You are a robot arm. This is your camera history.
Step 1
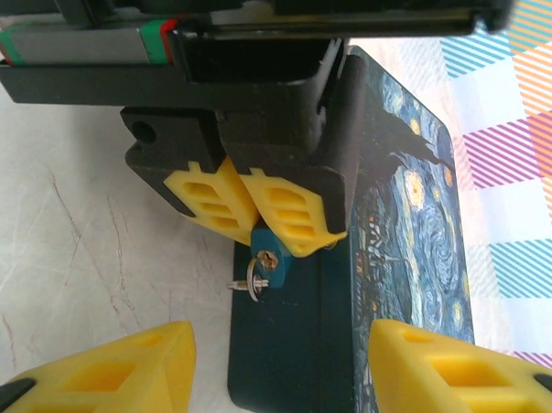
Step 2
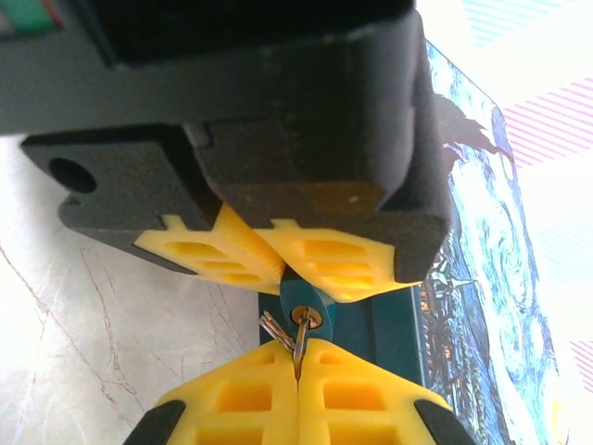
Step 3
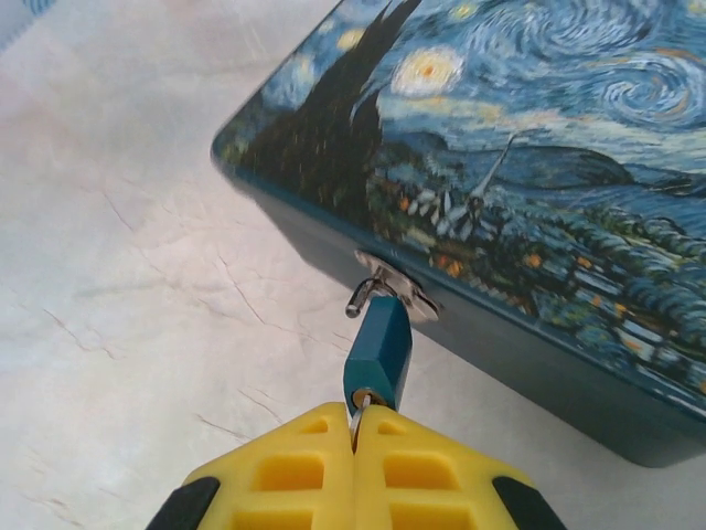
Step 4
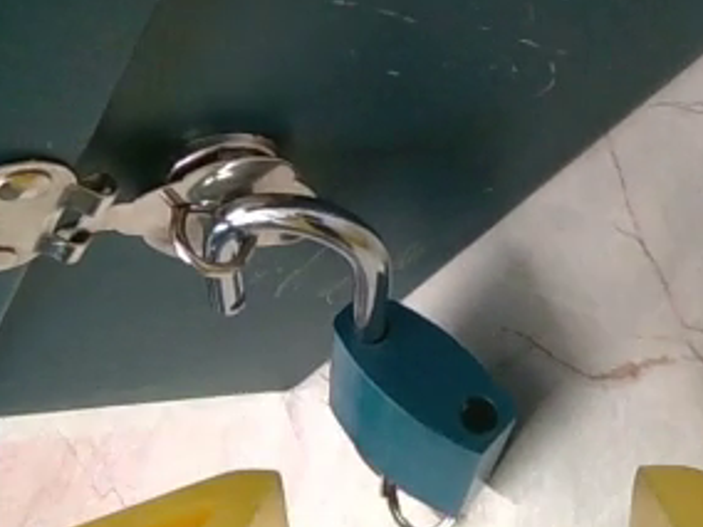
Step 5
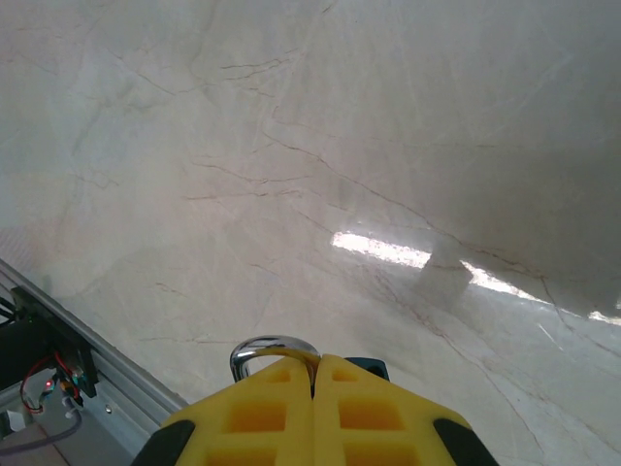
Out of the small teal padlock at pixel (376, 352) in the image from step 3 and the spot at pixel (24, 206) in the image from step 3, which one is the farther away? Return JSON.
{"answer": "spot at pixel (24, 206) in the image from step 3"}
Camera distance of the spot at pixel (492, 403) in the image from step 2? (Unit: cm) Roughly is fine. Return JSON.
{"answer_cm": 12}
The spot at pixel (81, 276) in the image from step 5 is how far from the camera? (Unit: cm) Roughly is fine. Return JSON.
{"answer_cm": 33}
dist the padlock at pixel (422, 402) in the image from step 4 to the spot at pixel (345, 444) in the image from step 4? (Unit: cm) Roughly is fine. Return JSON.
{"answer_cm": 6}
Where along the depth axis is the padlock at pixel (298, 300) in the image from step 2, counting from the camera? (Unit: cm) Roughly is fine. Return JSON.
{"answer_cm": 9}
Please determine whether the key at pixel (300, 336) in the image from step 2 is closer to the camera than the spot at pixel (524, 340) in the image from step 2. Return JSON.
{"answer": true}
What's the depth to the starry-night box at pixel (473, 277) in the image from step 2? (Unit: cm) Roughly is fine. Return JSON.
{"answer_cm": 13}
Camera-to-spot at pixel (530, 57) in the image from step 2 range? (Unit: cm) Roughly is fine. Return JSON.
{"answer_cm": 46}
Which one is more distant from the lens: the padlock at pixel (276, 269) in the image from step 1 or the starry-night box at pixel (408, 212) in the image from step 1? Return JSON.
{"answer": "starry-night box"}
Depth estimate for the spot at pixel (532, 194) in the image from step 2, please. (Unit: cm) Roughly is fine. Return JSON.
{"answer_cm": 50}
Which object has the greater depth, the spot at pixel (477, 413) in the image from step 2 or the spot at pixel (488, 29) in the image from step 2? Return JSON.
{"answer": "spot at pixel (488, 29) in the image from step 2"}
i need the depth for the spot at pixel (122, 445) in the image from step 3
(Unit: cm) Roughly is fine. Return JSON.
{"answer_cm": 20}
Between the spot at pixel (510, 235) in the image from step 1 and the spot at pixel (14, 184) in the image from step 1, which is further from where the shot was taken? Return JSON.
{"answer": "spot at pixel (510, 235) in the image from step 1"}
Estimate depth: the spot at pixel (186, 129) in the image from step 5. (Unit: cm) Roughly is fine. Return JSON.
{"answer_cm": 18}
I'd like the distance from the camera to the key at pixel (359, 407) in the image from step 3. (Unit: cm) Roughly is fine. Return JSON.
{"answer_cm": 9}
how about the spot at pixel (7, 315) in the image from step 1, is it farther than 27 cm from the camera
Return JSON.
{"answer": false}
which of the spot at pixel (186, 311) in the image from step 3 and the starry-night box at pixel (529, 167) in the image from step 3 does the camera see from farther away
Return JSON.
{"answer": "spot at pixel (186, 311) in the image from step 3"}
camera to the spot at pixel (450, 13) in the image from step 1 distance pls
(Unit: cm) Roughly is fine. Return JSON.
{"answer_cm": 5}
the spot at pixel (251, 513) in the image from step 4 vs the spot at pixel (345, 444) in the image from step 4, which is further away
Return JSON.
{"answer": "spot at pixel (345, 444) in the image from step 4"}
